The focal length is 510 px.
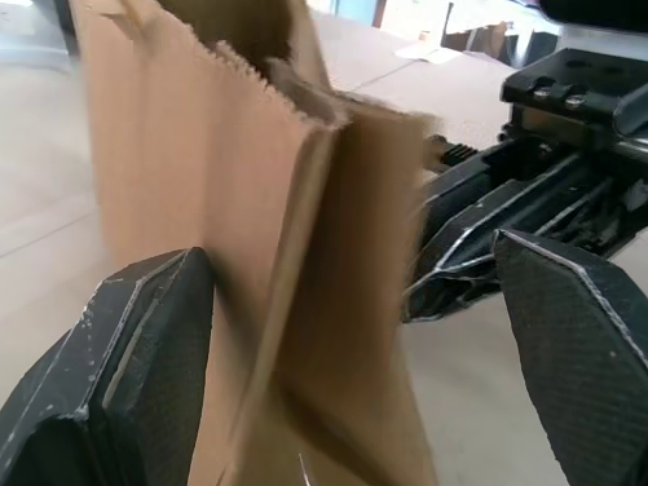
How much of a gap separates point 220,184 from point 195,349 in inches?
1.12

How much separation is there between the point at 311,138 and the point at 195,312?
0.036 metres

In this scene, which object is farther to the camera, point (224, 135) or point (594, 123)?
point (594, 123)

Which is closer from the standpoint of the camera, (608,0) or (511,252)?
(511,252)

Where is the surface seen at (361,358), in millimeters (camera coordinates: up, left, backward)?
(-21, -7, -96)

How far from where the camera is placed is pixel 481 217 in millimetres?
127

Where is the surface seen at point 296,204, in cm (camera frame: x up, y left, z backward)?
(0.5, 0.4, -7.2)

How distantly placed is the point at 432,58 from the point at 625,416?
615mm

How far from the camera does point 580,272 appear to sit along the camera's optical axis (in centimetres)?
7.6

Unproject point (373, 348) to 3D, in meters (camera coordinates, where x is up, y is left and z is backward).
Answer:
(-0.019, -0.009, -0.093)

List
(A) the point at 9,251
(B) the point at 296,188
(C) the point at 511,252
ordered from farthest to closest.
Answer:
(A) the point at 9,251
(C) the point at 511,252
(B) the point at 296,188

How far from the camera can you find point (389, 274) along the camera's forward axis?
85 millimetres

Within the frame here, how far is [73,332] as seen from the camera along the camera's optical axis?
64 mm

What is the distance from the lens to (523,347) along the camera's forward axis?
91 millimetres

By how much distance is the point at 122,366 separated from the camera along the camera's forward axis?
6.0 centimetres

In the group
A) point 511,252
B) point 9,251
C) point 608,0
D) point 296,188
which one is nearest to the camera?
point 296,188

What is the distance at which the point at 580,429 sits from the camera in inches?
2.86

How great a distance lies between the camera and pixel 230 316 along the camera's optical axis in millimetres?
93

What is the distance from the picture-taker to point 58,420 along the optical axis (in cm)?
5.4

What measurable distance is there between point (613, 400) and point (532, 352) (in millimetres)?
22

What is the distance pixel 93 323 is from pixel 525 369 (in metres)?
0.070

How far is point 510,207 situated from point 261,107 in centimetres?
8.2

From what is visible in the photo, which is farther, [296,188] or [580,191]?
[580,191]
